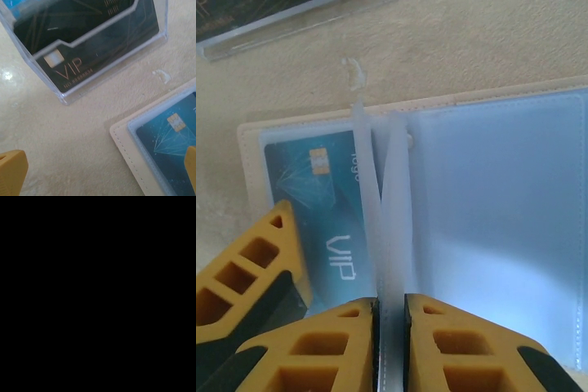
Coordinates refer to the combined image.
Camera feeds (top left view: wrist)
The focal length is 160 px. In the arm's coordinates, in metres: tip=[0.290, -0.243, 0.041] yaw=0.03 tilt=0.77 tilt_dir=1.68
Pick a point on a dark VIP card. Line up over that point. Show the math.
Dark VIP card: pixel (80, 61)
Going straight down, the gripper lands at: (106, 153)
Offset right in the picture ≈ -0.017 m
Offset up in the picture ≈ 0.063 m
Picture right, in the arm's axes = (cos(yaw), sin(yaw)) = (cos(0.03), sin(0.03)) = (1.000, 0.030)
Picture up, in the arm's axes = (-sin(yaw), cos(yaw)) = (-0.030, 1.000)
Move = offset right × picture right + offset up × picture up = -0.017 × (1.000, 0.030) + 0.063 × (-0.030, 1.000) = (-0.019, 0.062) m
Goal = tip + move = (0.290, -0.243) + (-0.019, 0.062) = (0.271, -0.181) m
Length of the move = √((-0.019)² + 0.062²) = 0.065 m
Lined up before moving (within 0.02 m)? 0.065 ≥ 0.02, so no
